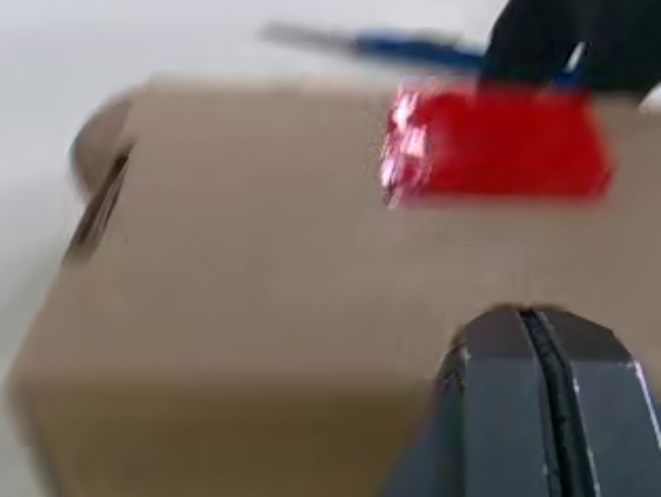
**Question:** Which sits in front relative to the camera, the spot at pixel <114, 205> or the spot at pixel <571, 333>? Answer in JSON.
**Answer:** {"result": "spot at pixel <571, 333>"}

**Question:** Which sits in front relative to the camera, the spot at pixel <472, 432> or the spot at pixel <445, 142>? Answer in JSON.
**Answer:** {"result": "spot at pixel <472, 432>"}

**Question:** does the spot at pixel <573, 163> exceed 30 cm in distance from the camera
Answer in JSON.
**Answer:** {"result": false}

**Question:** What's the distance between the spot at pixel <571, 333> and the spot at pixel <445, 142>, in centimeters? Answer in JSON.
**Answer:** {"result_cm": 10.8}

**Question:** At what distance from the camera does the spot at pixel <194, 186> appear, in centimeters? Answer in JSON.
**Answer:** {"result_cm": 17.4}

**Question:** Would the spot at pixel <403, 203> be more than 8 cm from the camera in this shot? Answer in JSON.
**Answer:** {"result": true}

